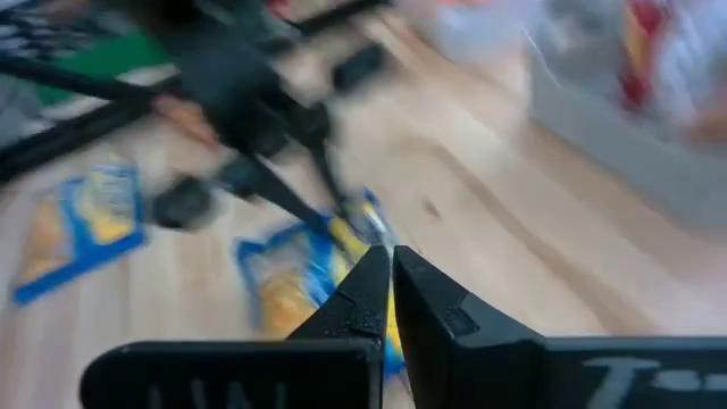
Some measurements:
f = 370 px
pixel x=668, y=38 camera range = 21.9 centimetres
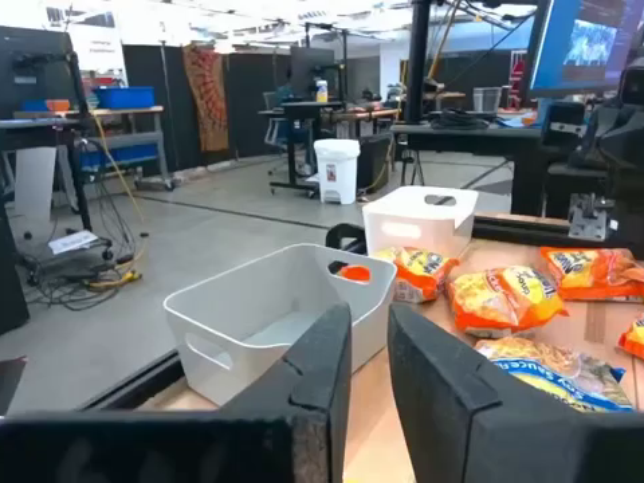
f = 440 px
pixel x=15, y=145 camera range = 262.7 centimetres
